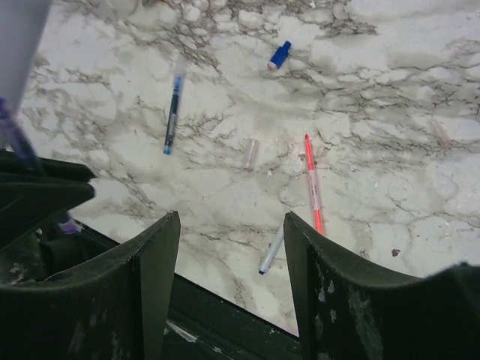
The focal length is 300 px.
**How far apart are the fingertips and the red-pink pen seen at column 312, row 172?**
22.4 cm.

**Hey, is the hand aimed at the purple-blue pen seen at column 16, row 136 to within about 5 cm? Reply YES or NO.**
NO.

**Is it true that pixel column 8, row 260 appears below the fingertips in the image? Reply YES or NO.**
YES.

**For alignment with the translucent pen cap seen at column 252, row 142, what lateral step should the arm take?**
Right by 2.0 cm.

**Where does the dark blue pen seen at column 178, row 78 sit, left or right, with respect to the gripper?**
Left.

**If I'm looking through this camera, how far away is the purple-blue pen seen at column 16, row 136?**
15.2 cm.

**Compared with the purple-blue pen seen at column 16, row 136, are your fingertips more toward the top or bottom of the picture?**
Bottom.

